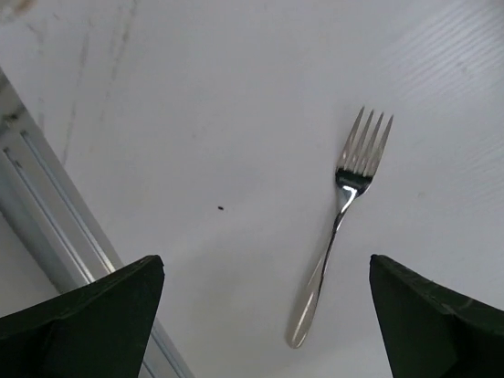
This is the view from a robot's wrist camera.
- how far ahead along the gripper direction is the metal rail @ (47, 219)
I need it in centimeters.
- 14.3 cm
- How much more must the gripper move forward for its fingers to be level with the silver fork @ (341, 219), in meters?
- 0.084 m
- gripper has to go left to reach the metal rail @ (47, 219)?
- yes
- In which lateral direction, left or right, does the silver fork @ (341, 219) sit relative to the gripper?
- right
